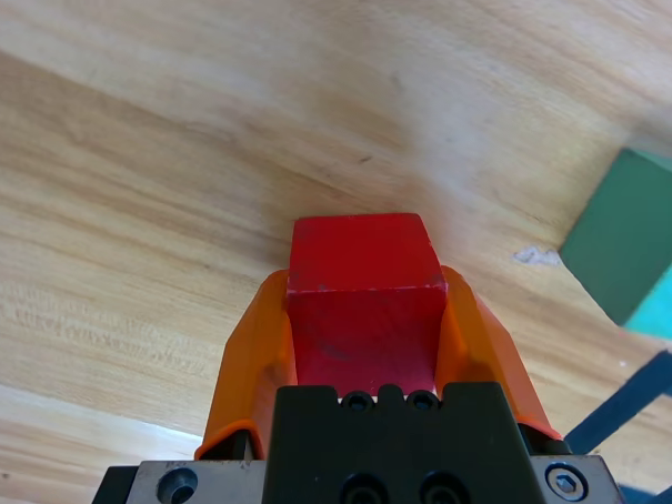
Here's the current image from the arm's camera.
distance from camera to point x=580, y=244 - 14 centimetres
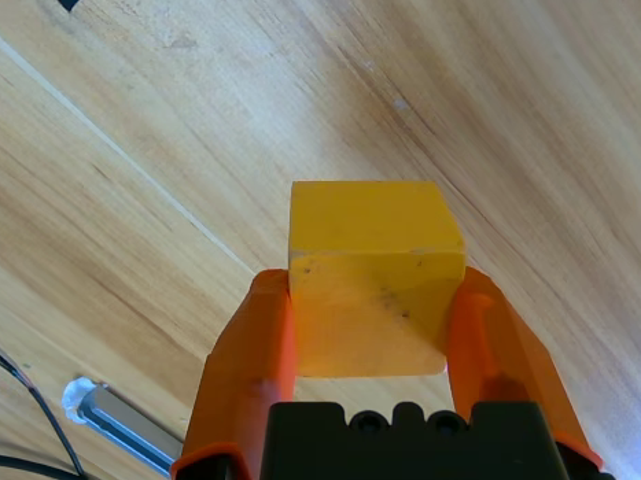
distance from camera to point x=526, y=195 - 23 centimetres
